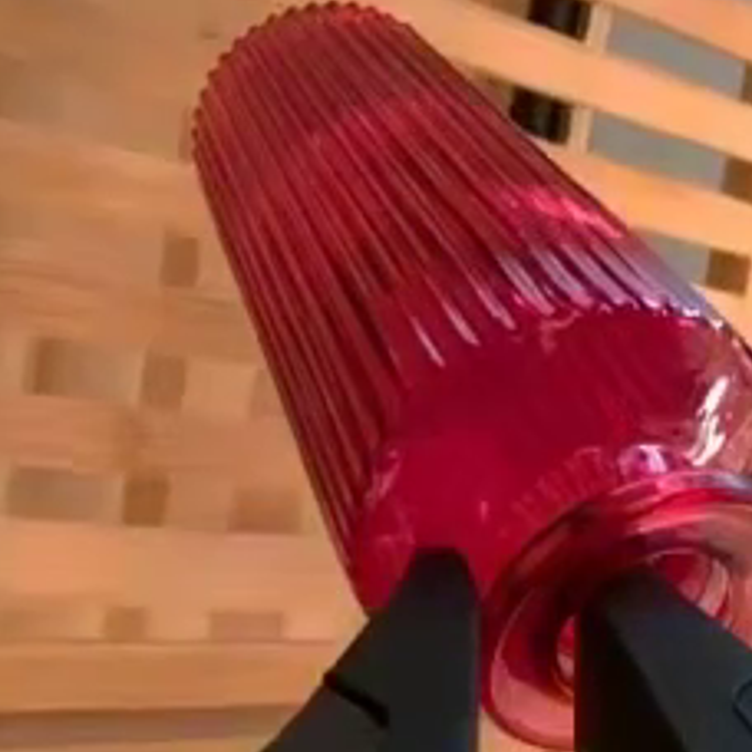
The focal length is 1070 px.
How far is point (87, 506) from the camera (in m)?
0.231
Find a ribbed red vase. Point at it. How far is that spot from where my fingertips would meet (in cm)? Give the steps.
Where the fingertips would meet: pixel (513, 593), depth: about 10.9 cm
Ribbed red vase: pixel (526, 390), depth: about 10.5 cm
Forward = object depth - fingertip depth = 10.5 - 10.9 = -0.4 cm
Right of the fingertips: about 0.1 cm
Down from the fingertips: about -2.1 cm
Straight-line distance = sqrt(forward^2 + right^2 + down^2) = sqrt((-0.4)^2 + 0.1^2 + (-2.1)^2) = 2.1 cm
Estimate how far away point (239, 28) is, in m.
0.232
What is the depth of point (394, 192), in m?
0.135
